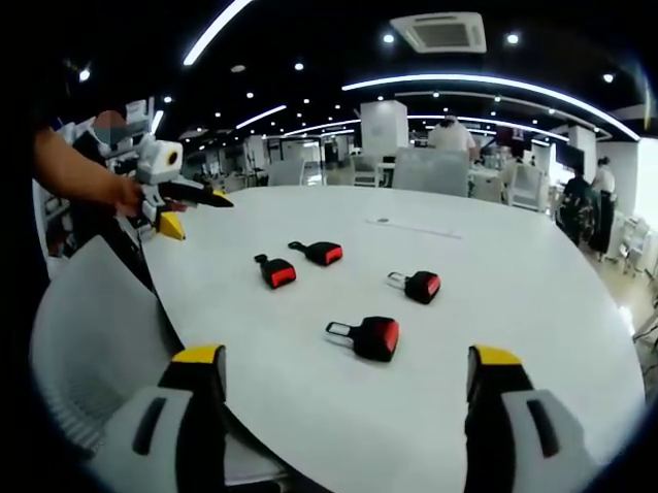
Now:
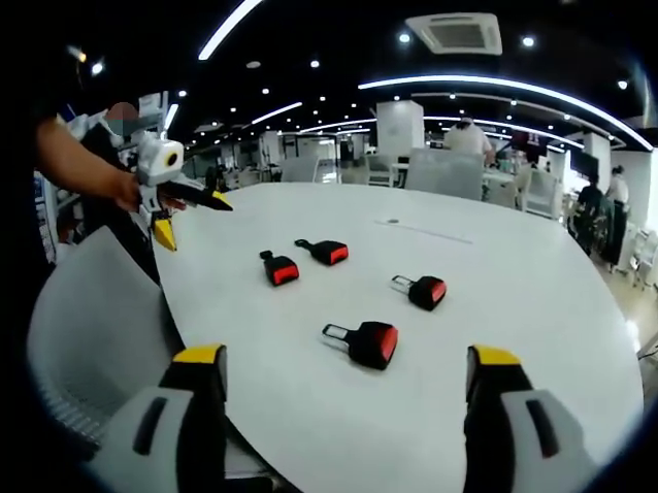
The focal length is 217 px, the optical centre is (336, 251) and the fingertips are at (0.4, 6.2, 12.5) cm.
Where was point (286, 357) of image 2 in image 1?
[291, 356]
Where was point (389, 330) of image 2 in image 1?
[390, 324]
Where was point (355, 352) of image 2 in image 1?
[360, 347]
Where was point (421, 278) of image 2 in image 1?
[416, 274]
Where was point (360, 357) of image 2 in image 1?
[365, 351]
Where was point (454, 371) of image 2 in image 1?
[453, 361]
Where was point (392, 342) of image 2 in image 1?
[394, 336]
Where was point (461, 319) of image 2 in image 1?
[456, 312]
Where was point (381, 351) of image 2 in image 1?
[385, 343]
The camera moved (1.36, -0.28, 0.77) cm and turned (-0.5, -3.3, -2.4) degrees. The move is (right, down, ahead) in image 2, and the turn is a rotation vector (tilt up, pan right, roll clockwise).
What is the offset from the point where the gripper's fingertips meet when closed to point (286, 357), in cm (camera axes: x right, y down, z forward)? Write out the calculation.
Same point in image 1: (291, 356)
Lens distortion: small
With the camera's turn undone = (291, 356) rotated by (0.5, 3.3, 2.4) degrees = (300, 351)
Shift in x = 300 - 286 = 14 px
Pixels from centre = 300 - 336 = -36 px
Depth = (focal length · move right - pixels from centre · move ahead) / shift = (217 · 1.36 - (-36) · 0.77) / 14 = (295.12 - (-27.72)) / 14 = 322.84 / 14 = 23.1 cm
Right of the camera ≈ -6.0 cm
Down from the camera ≈ 12.6 cm
Offset = (right, down, depth) - fingertips = (-6.0, 12.6, 23.1) - (0.4, 6.2, 12.5) = (-6.4, 6.4, 10.6) cm
Would closing now pinch that exact spot? no
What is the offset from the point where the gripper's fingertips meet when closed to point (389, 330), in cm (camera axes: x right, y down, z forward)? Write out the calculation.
Same point in image 1: (390, 324)
Lens distortion: small
With the camera's turn undone = (390, 324) rotated by (0.5, 3.3, 2.4) degrees = (400, 326)
Shift in x = 400 - 389 = 11 px
Pixels from centre = 400 - 336 = 64 px
Depth = (focal length · move right - pixels from centre · move ahead) / shift = (217 · 1.36 - 64 · 0.77) / 11 = (295.12 - 49.28) / 11 = 245.84 / 11 = 22.3 cm
Right of the camera ≈ 5.8 cm
Down from the camera ≈ 8.7 cm
Offset = (right, down, depth) - fingertips = (5.8, 8.7, 22.3) - (0.4, 6.2, 12.5) = (5.4, 2.5, 9.8) cm
Would closing now pinch that exact spot? no
